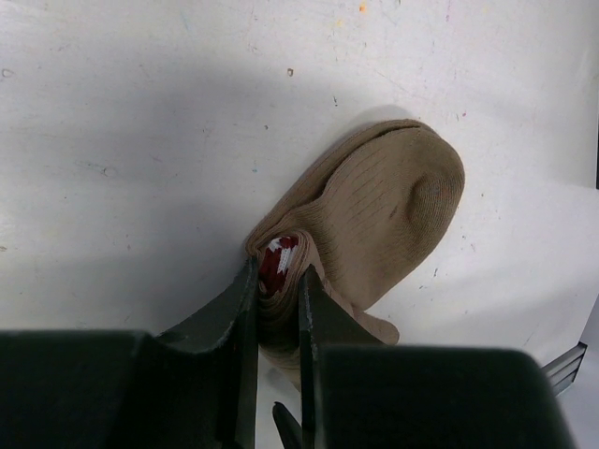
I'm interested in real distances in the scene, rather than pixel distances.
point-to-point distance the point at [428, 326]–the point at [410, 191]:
131 mm.
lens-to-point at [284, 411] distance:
173 mm.
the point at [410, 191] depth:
181 mm.
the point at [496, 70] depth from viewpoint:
217 mm.
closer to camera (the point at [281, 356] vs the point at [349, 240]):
The point at [281, 356].
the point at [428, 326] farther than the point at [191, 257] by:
127 mm.
